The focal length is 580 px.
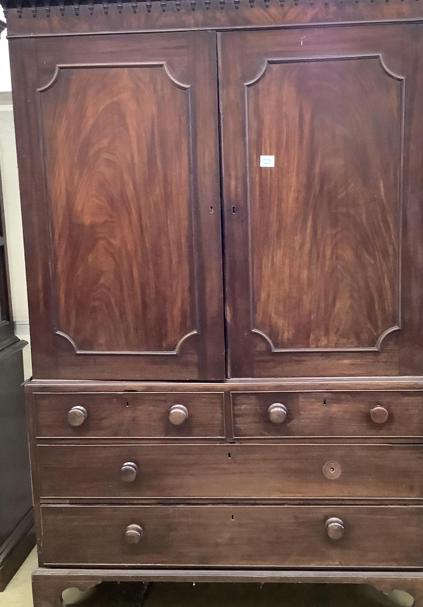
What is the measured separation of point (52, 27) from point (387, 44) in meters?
0.96

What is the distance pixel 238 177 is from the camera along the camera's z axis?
5.55ft

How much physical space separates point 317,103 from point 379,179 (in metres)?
0.28

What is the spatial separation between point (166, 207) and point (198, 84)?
36 cm

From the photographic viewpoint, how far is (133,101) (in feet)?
5.51

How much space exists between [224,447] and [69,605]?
32.6 inches

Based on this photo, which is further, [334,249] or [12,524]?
[12,524]

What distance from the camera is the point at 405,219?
5.50ft

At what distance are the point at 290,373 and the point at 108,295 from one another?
61 cm

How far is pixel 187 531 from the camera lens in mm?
1851

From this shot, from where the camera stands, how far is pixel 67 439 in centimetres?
185

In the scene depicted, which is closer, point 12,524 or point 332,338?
point 332,338

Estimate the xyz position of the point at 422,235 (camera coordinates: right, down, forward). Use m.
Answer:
(0.62, -0.20, 1.68)

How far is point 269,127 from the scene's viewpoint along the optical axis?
1.66m

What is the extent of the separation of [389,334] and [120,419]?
2.86 feet

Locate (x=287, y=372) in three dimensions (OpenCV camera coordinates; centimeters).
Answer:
(23, 21, 178)

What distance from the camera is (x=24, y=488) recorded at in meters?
2.38

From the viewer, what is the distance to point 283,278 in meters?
1.73

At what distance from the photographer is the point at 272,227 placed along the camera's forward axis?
67.4 inches

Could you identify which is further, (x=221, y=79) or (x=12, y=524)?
(x=12, y=524)

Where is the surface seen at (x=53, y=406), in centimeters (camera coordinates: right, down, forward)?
(-50, 32, 184)
